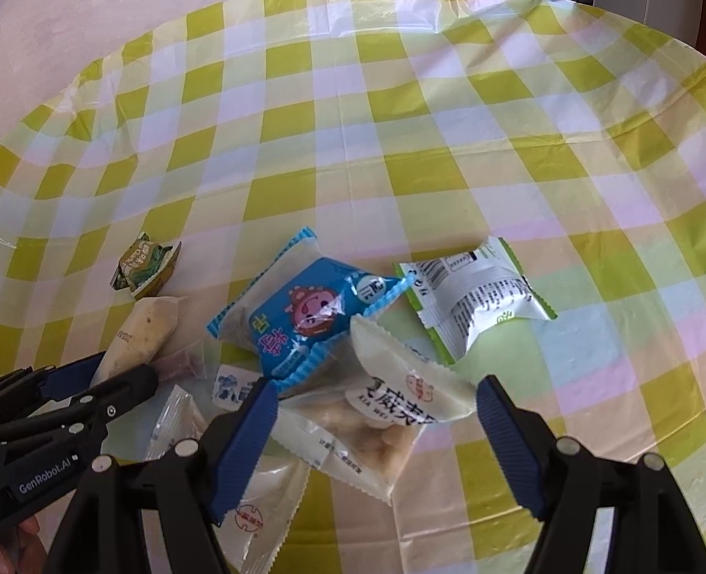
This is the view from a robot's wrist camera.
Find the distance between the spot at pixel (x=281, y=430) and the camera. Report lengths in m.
0.122 metres
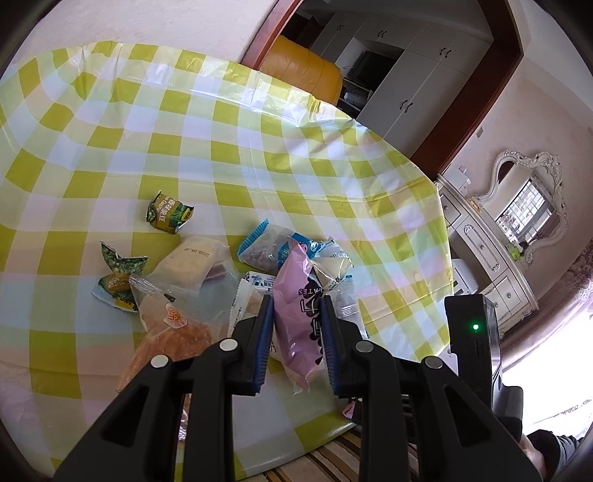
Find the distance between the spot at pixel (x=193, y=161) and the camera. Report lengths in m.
0.328 metres
